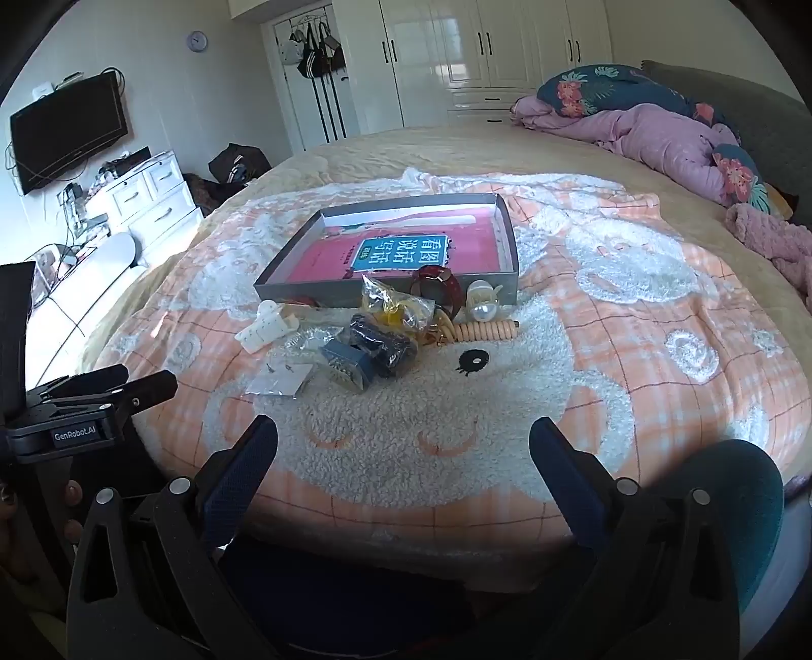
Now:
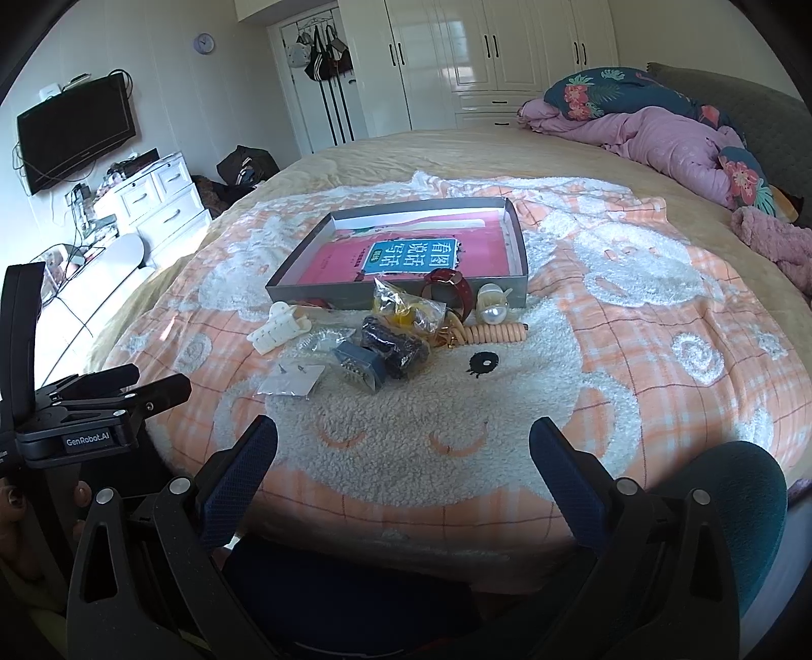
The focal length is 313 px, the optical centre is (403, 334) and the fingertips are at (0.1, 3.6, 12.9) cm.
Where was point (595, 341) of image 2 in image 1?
[587, 339]
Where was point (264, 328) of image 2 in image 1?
[251, 327]
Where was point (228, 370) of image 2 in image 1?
[216, 370]
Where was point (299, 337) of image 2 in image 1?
[287, 336]
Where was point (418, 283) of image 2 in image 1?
[407, 280]
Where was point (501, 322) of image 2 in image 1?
[491, 320]
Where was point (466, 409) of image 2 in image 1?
[455, 409]
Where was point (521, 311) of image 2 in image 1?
[511, 309]
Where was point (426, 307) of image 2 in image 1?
[415, 305]
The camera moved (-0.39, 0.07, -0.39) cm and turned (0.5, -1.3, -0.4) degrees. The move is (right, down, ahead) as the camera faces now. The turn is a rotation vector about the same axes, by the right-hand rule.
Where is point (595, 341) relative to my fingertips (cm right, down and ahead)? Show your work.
Same point in image 1: (587, 339)
Lens distortion: too large to triangulate
Estimated depth: about 24.4 cm
Right of the camera: about 17.4 cm
Down from the camera: about 0.7 cm
Offset = (right, down, depth) - fingertips = (17.4, 0.7, 24.4) - (0.1, 3.6, 12.9) = (17.3, -2.9, 11.5) cm
Between the fingers? no
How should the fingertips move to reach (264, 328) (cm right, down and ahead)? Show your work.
Same point in image 1: (251, 327)
Lens distortion: small
Corrected for the turn = (251, 327) rotated by (-0.5, 1.3, 0.4) degrees = (260, 329)
Shift in x = 260 - 264 = -4 px, too small to triangulate
Estimated depth: about 30.4 cm
Right of the camera: about -14.6 cm
Down from the camera: about -0.6 cm
Offset = (right, down, depth) - fingertips = (-14.6, -0.6, 30.4) - (0.1, 3.6, 12.9) = (-14.7, -4.2, 17.5) cm
Between the fingers? no
